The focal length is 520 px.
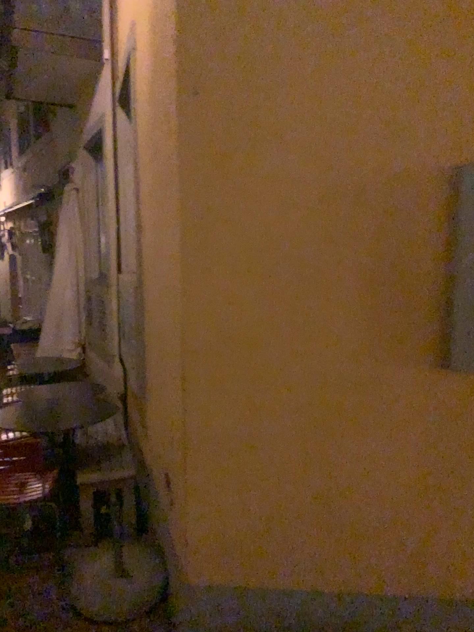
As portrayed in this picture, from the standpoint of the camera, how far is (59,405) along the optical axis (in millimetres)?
3646

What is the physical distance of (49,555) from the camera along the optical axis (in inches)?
118

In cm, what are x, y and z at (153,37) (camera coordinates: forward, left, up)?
(277, 44, 144)

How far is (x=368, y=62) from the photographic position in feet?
5.81

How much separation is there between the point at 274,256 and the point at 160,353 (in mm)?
1220

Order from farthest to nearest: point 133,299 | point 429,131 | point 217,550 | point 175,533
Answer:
point 133,299 → point 175,533 → point 217,550 → point 429,131

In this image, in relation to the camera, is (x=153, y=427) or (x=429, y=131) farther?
(x=153, y=427)

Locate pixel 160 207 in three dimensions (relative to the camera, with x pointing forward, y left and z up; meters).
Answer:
(2.74, 0.40, 0.53)

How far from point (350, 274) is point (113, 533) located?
220cm

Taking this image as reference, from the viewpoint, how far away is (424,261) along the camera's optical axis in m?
1.84

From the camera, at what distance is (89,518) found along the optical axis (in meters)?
3.16

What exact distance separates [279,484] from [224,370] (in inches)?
19.1

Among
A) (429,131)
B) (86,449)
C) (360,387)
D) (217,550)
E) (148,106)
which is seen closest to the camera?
(429,131)

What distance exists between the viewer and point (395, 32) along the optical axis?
175cm

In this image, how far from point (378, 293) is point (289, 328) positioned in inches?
13.4

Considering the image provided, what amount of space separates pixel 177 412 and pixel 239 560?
63cm

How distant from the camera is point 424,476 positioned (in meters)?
1.94

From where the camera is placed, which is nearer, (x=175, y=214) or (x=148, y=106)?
(x=175, y=214)

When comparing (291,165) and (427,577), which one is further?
(427,577)

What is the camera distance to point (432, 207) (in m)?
1.82

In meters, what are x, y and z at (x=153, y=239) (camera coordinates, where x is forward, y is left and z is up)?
(2.93, 0.47, 0.39)

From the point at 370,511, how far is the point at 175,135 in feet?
5.14

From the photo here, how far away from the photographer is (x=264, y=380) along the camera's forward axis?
6.39 ft
